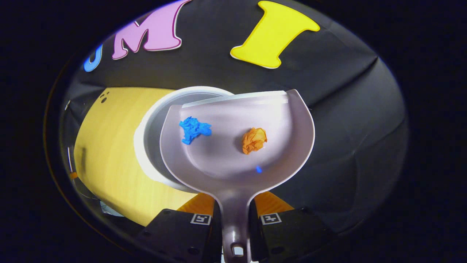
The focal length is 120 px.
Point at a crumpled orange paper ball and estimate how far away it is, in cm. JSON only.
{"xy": [254, 140], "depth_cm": 15.2}
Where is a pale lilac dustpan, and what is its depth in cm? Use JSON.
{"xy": [219, 160], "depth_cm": 15.8}
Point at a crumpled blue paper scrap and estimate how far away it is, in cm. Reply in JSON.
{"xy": [193, 129], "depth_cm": 17.0}
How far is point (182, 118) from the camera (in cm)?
17.8
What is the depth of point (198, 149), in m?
0.17
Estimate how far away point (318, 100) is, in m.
0.38
